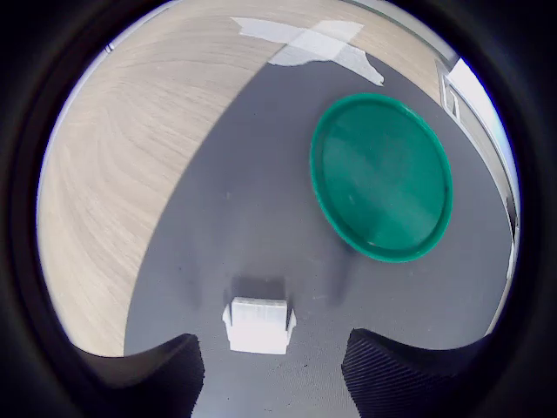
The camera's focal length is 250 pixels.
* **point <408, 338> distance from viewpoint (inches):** 4
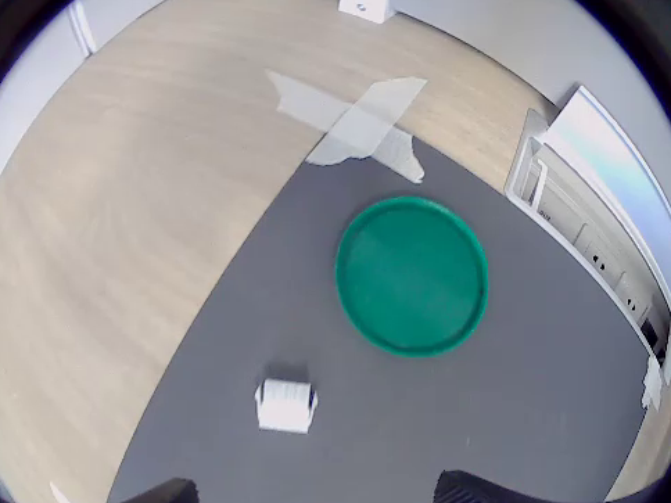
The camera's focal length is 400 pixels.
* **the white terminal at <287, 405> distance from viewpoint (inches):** 7
